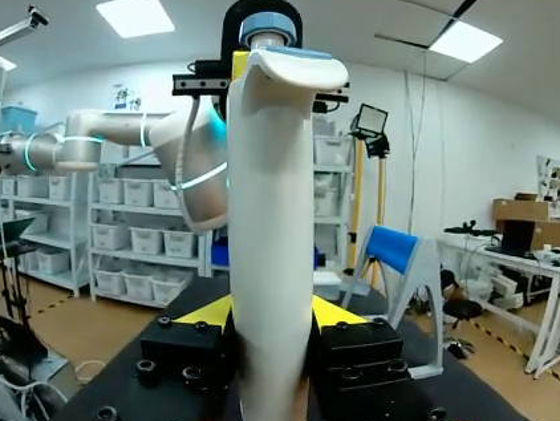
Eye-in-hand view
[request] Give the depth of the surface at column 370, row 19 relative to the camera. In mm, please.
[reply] 1884 mm.
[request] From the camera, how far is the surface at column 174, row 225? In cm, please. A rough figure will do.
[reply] It's roughly 266 cm from the lens.
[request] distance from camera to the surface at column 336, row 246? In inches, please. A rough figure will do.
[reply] Its depth is about 107 in.
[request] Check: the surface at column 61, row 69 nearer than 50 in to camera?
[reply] Nope.
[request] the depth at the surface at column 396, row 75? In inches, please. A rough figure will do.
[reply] Its depth is about 108 in.
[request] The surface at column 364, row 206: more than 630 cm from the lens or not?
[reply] Nope.
